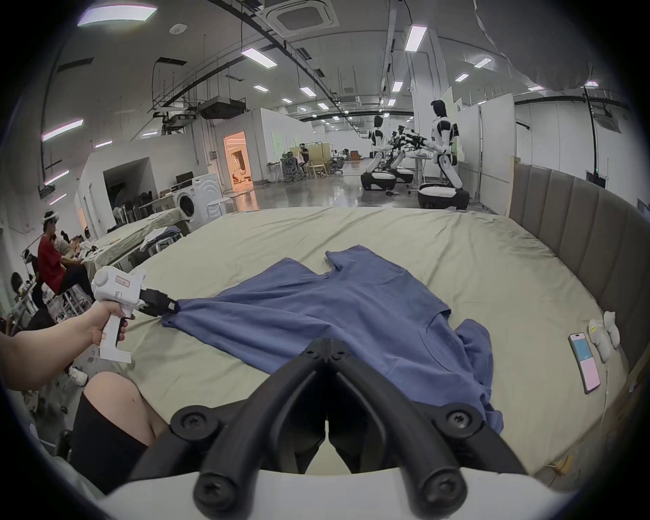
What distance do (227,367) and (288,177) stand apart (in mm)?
7067

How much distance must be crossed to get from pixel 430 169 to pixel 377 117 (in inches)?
91.52

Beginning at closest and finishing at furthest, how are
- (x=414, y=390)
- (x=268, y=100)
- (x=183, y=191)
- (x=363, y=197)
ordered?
(x=414, y=390)
(x=183, y=191)
(x=363, y=197)
(x=268, y=100)

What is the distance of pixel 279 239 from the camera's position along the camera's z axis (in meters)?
0.74

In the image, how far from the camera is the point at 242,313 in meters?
0.36

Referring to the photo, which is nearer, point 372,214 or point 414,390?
point 414,390

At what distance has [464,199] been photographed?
2009mm

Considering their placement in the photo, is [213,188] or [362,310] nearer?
[362,310]

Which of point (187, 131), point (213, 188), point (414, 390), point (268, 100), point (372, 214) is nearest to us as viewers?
point (414, 390)

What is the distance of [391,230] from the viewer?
0.72 metres

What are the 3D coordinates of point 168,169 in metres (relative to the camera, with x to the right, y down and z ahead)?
(-5.648, -3.285, 4.966)

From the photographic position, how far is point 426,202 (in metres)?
2.28

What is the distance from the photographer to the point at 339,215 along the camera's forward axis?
94.1cm

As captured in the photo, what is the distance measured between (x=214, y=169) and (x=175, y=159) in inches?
69.32

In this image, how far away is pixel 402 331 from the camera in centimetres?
29.6

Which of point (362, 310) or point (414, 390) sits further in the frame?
point (362, 310)

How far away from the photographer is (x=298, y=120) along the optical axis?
701.0 cm

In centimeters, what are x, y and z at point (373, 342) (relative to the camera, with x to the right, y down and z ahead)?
(8.1, 13.6, 29.6)

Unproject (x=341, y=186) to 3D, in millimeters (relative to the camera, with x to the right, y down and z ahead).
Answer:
(420, -1913, 4740)

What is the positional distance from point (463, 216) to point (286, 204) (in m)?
3.28

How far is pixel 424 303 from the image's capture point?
34.2 cm

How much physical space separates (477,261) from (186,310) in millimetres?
818

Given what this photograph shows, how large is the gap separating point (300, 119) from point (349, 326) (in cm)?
927.9
